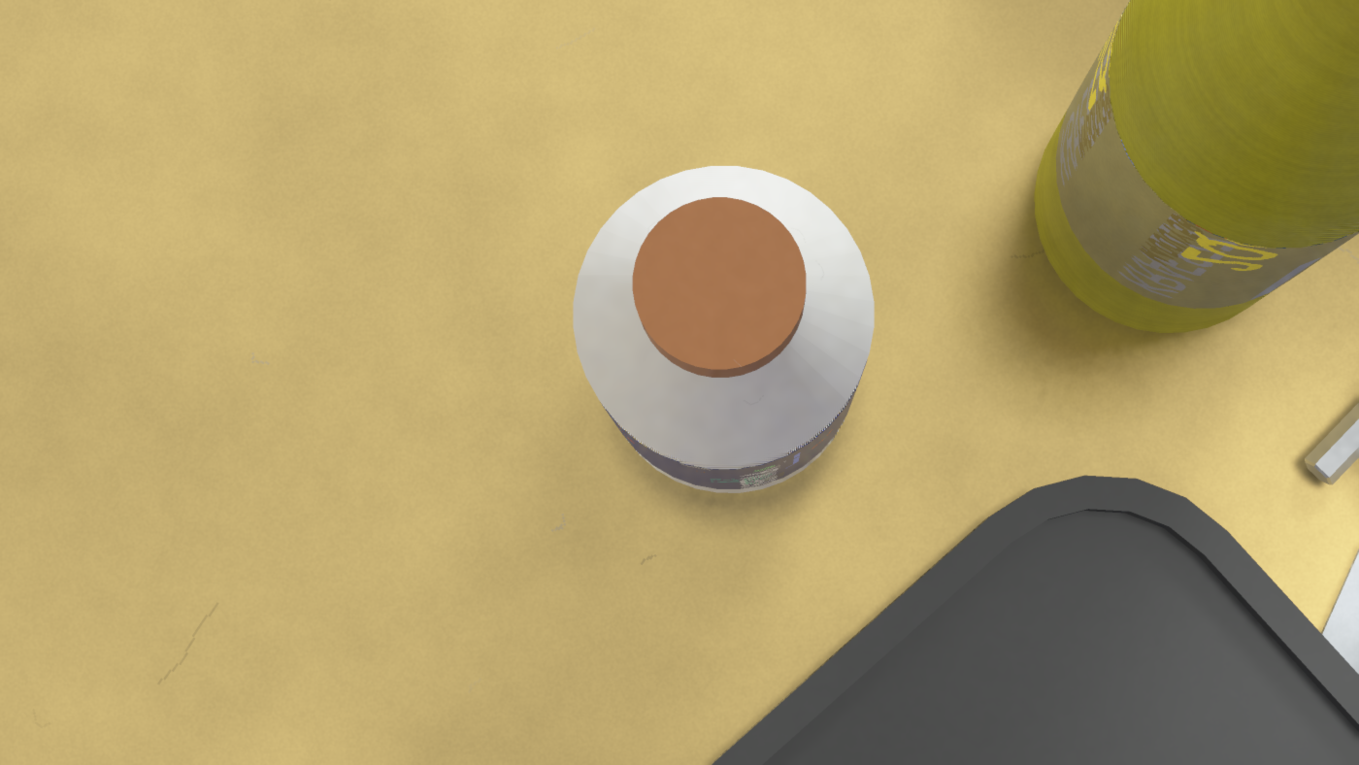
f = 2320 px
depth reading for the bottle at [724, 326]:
39.8 centimetres.
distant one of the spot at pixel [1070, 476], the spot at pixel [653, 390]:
The spot at pixel [1070, 476].
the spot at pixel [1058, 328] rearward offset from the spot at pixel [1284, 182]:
14.8 centimetres.
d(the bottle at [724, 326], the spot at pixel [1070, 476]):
14.8 centimetres.
